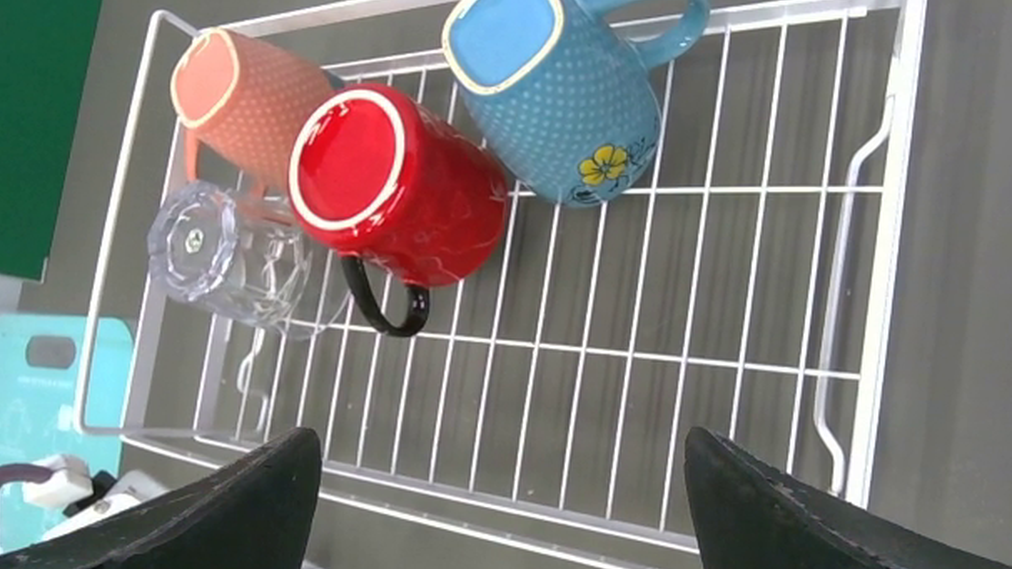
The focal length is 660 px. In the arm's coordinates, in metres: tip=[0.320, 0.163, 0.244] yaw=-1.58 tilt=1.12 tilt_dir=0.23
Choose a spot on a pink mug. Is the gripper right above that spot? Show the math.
Pink mug: pixel (244, 95)
Spot straight below the gripper: (693, 461)
Gap right in the image ≈ -0.188 m
Gap up in the image ≈ 0.181 m
Image right, in the arm's axes = (cos(yaw), sin(yaw)) = (cos(-1.58), sin(-1.58)) = (-0.009, -1.000)
Image up, in the arm's axes = (-sin(yaw), cos(yaw)) = (1.000, -0.009)
Move = gap right × image right + gap up × image up = -0.188 × (-0.009, -1.000) + 0.181 × (1.000, -0.009) = (0.183, 0.186) m
New position = tip + move = (0.320, 0.163) + (0.183, 0.186) = (0.503, 0.349) m
Length of the move = √(0.183² + 0.186²) = 0.261 m
Lined up (within 0.02 m)? 0.261 ≥ 0.02, so no
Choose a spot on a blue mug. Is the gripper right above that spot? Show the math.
Blue mug: pixel (560, 100)
Spot straight below the gripper: (693, 461)
Gap right in the image ≈ -0.020 m
Gap up in the image ≈ 0.142 m
Image right, in the arm's axes = (cos(yaw), sin(yaw)) = (cos(-1.58), sin(-1.58)) = (-0.009, -1.000)
Image up, in the arm's axes = (-sin(yaw), cos(yaw)) = (1.000, -0.009)
Move = gap right × image right + gap up × image up = -0.020 × (-0.009, -1.000) + 0.142 × (1.000, -0.009) = (0.142, 0.019) m
New position = tip + move = (0.320, 0.163) + (0.142, 0.019) = (0.462, 0.182) m
Length of the move = √(0.142² + 0.019²) = 0.143 m
Lined up (within 0.02 m)? 0.143 ≥ 0.02, so no
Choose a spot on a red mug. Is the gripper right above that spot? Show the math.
Red mug: pixel (389, 187)
Spot straight below the gripper: (693, 461)
Gap right in the image ≈ -0.105 m
Gap up in the image ≈ 0.121 m
Image right, in the arm's axes = (cos(yaw), sin(yaw)) = (cos(-1.58), sin(-1.58)) = (-0.009, -1.000)
Image up, in the arm's axes = (-sin(yaw), cos(yaw)) = (1.000, -0.009)
Move = gap right × image right + gap up × image up = -0.105 × (-0.009, -1.000) + 0.121 × (1.000, -0.009) = (0.122, 0.104) m
New position = tip + move = (0.320, 0.163) + (0.122, 0.104) = (0.442, 0.267) m
Length of the move = √(0.122² + 0.104²) = 0.160 m
Lined up (within 0.02 m)? 0.160 ≥ 0.02, so no
